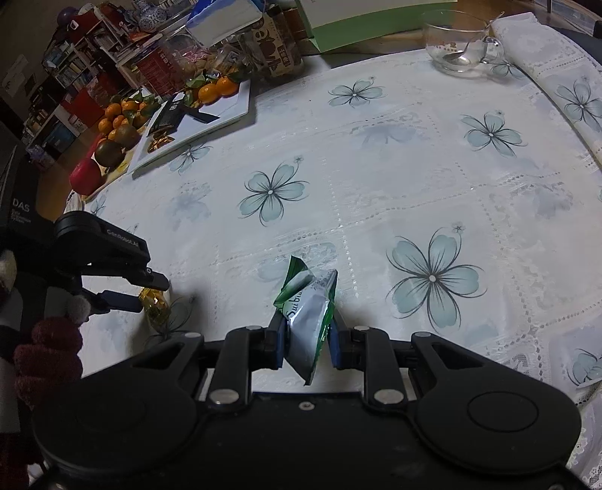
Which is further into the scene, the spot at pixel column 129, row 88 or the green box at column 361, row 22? spot at pixel column 129, row 88
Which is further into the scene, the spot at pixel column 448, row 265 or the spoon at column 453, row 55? spoon at column 453, row 55
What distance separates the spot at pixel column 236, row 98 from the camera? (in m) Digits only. 0.412
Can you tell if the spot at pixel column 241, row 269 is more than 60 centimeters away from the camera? No
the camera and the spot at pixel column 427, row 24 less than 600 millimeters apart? Yes
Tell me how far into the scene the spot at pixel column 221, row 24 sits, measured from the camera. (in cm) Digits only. 27.3
